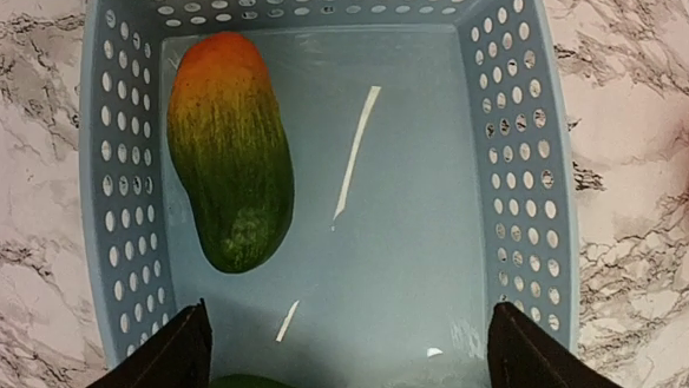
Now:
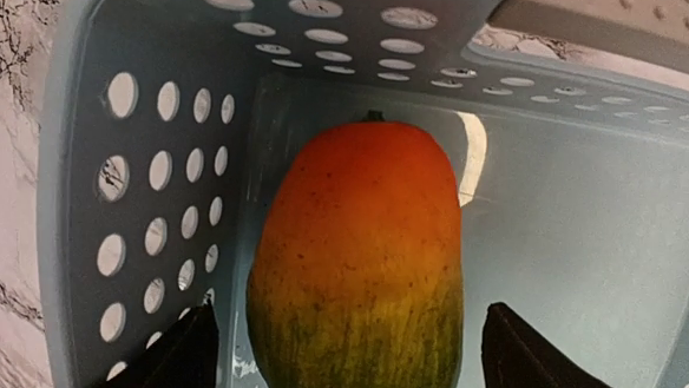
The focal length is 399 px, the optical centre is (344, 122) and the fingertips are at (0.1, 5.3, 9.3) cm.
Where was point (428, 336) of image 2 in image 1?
[253, 111]
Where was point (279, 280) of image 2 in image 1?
[180, 100]
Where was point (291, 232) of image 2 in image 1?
[182, 78]
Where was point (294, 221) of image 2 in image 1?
[183, 73]
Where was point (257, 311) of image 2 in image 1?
[173, 123]
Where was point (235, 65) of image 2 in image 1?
[149, 26]
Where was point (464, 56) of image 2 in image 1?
out of view
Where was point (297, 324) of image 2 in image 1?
[190, 117]
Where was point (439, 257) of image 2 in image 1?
[249, 72]
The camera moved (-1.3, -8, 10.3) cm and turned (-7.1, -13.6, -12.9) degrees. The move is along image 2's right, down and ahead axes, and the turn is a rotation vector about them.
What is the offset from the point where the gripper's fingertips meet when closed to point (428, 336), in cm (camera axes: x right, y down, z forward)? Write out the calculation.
Same point in image 1: (253, 111)
Lens distortion: too large to triangulate
Depth by eye ≈ 7.9 cm
Right of the camera ≈ 1.9 cm
Down from the camera ≈ 4.8 cm
From the fingertips = (right, down, depth) − fingertips = (1.9, 4.8, 7.9) − (0.1, 5.3, 9.3) = (1.8, -0.5, -1.4) cm
Would closing now pinch that exact spot? yes
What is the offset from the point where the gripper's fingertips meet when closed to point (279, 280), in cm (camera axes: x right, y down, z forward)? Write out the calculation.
Same point in image 1: (180, 100)
Lens distortion: small
With the camera's turn undone = (180, 100) rotated by (7.1, 13.6, 12.9) degrees = (294, 29)
Parallax in y = 29 − 280 = -251 px
Pixels from centre = 29 − 122 = -93 px
Depth = (focal length × move down − pixels from centre × move ahead) / parallax = (399 × (-8) − (-93) × 10.3) / (-251) = (-3192 − (-957.9)) / (-251) = -2234.1 / (-251) = 8.9 cm
Right of the camera ≈ -1.6 cm
Down from the camera ≈ 3.7 cm
From the fingertips = (right, down, depth) − fingertips = (-1.6, 3.7, 8.9) − (0.1, 5.3, 9.3) = (-1.7, -1.6, -0.4) cm
Would closing now pinch that exact spot? maybe
